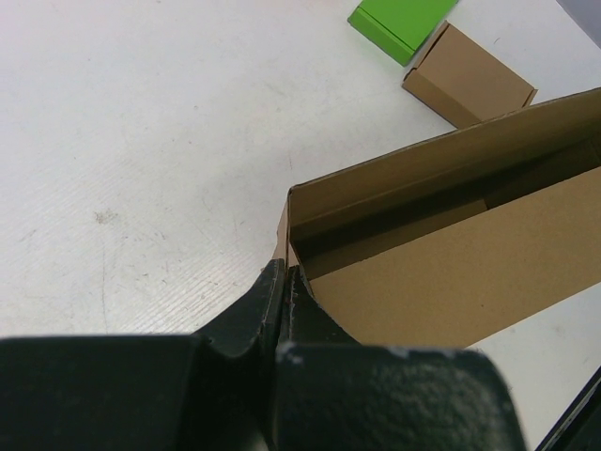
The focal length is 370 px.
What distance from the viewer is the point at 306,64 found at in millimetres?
409

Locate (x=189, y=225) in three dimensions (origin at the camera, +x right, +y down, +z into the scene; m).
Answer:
(-0.104, -0.004, 0.353)

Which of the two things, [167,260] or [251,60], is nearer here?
[167,260]

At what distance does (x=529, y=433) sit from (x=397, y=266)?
31.9 centimetres

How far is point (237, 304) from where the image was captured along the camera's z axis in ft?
0.325

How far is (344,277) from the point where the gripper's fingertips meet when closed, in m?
0.039

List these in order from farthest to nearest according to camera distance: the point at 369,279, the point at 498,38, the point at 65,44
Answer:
the point at 498,38 → the point at 65,44 → the point at 369,279

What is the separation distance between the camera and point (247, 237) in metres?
0.360

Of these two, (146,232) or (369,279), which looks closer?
(369,279)

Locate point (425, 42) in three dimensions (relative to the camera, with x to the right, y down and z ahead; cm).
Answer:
(15.2, -22.3, 43.6)

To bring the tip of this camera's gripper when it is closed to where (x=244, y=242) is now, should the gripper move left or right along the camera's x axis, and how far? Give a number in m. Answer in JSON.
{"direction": "left", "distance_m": 0.047}

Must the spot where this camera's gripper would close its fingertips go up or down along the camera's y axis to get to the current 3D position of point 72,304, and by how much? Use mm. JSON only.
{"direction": "down", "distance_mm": 49}

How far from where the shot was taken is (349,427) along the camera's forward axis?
0.029 m

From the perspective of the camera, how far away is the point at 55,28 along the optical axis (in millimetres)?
370

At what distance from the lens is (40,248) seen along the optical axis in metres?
0.327

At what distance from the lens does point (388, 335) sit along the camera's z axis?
6.86 inches

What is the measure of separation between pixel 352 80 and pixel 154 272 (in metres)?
0.293

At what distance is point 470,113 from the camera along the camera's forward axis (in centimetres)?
39.9

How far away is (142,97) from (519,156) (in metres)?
0.343

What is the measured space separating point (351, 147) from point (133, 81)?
0.769 ft

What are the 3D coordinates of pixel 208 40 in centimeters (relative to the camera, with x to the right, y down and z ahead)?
(-9.8, -20.3, 39.5)

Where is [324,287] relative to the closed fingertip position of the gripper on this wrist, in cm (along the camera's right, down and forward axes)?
(1.7, 1.0, 2.6)

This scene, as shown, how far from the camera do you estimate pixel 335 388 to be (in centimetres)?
3.1

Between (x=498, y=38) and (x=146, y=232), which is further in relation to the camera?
(x=498, y=38)

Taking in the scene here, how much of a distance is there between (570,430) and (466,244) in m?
0.335

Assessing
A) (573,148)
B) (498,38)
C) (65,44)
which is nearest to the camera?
(573,148)

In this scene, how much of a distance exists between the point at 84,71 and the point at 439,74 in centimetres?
37.1
